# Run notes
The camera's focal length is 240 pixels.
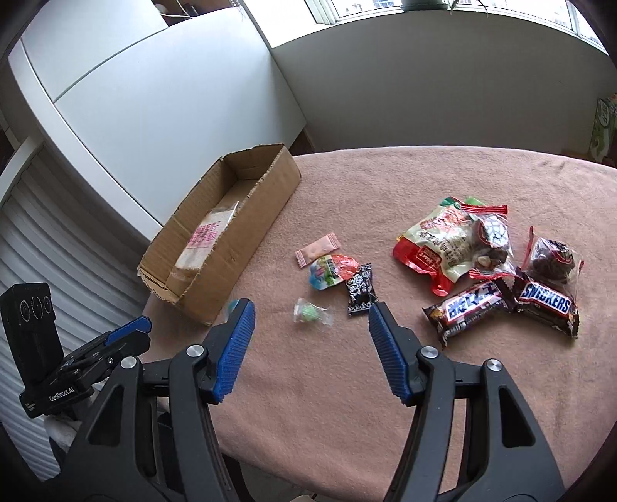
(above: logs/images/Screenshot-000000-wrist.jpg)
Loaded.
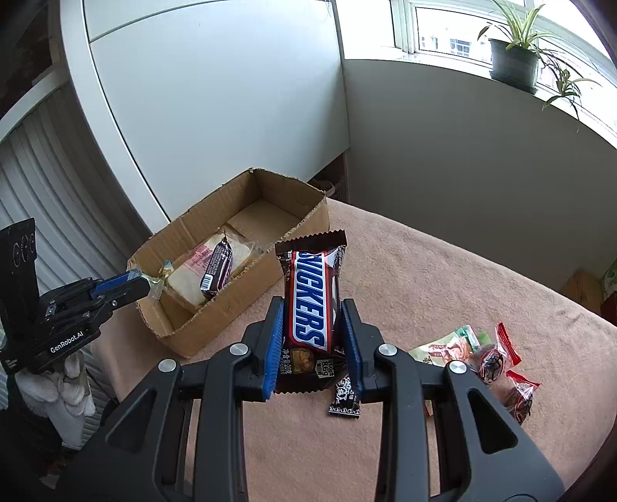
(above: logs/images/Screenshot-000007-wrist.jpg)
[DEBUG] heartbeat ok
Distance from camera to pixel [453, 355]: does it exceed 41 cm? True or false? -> False
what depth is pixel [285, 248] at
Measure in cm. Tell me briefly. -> Its depth is about 13.8 cm.
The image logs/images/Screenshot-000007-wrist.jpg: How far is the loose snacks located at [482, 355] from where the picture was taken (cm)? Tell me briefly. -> 15.9 cm, roughly.
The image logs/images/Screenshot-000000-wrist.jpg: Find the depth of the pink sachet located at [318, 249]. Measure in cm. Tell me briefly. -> That's 26.2 cm.
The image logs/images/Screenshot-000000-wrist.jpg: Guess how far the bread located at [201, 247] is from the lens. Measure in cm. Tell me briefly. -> 28.7 cm.
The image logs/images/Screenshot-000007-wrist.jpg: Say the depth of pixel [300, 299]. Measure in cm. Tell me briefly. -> The depth is 10.9 cm.
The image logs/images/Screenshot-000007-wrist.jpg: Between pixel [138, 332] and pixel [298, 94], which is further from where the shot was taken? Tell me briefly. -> Pixel [298, 94].
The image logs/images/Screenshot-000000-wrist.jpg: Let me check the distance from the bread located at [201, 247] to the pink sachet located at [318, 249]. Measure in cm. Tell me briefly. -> It's about 15.3 cm.
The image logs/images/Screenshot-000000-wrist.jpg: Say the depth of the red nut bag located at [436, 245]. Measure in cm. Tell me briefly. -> It's roughly 19.3 cm from the lens.
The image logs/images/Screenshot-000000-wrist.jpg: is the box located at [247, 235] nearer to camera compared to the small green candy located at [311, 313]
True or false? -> False
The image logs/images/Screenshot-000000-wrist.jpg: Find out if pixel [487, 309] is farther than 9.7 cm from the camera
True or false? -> True
